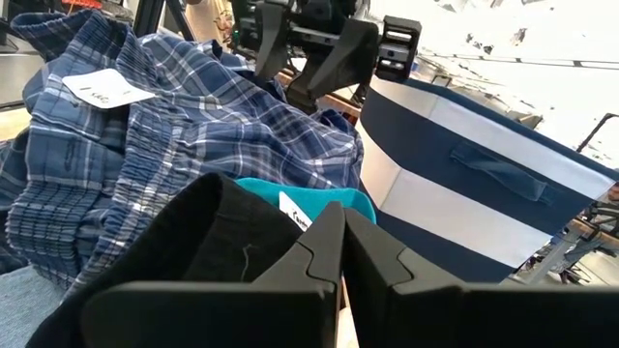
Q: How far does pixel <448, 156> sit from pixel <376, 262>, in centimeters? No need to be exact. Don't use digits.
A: Thirty-four centimetres
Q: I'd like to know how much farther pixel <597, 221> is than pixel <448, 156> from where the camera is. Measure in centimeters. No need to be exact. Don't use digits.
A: Two hundred sixty-six centimetres
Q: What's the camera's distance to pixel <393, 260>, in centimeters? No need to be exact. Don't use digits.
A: Seven centimetres
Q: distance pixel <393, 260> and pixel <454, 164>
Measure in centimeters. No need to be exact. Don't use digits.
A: Thirty-four centimetres
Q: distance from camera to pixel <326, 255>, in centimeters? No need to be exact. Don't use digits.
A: Seven centimetres
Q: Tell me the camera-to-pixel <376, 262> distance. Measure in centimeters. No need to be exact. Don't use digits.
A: Seven centimetres
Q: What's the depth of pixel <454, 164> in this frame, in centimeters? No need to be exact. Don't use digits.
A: Thirty-seven centimetres
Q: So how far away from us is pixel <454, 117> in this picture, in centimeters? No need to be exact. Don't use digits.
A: Thirty-five centimetres
